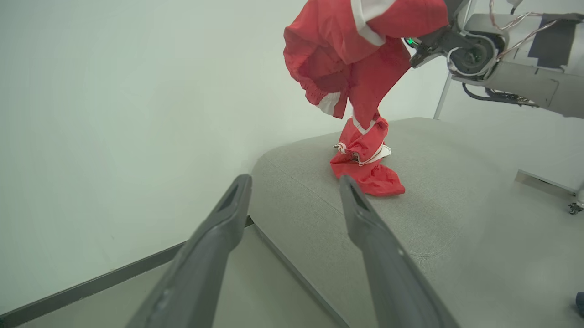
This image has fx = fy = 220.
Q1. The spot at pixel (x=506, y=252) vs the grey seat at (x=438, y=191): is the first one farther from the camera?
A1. Yes.

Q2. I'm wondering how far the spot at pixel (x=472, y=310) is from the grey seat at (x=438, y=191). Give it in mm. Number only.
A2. 404

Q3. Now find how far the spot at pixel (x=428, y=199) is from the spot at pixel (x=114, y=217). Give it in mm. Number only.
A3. 758

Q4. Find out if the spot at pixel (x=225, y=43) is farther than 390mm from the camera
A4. Yes.

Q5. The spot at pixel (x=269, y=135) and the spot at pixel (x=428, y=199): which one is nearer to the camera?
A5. spot at pixel (x=428, y=199)

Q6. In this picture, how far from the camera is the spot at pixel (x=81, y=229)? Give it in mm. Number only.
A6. 505

